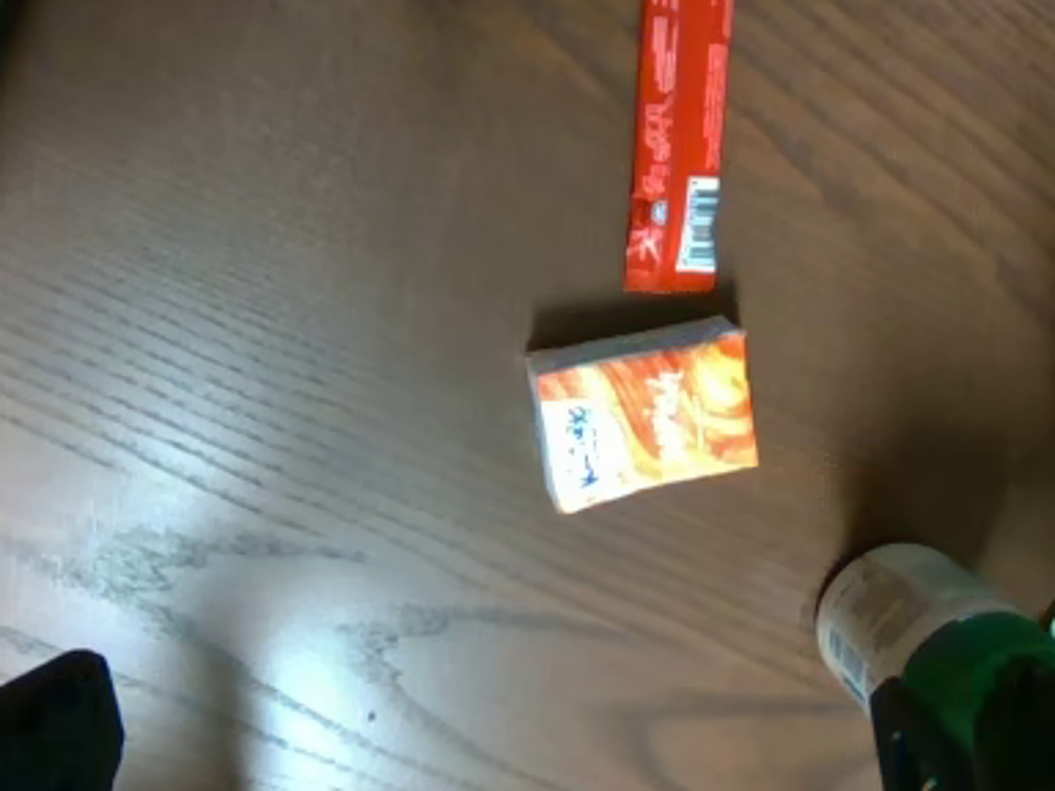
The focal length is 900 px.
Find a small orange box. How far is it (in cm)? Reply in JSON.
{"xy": [647, 394], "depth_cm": 29.6}
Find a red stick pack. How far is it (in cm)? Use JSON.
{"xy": [701, 20], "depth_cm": 29.0}
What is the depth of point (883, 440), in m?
0.353
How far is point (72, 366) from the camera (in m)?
0.292
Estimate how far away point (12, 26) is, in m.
0.263
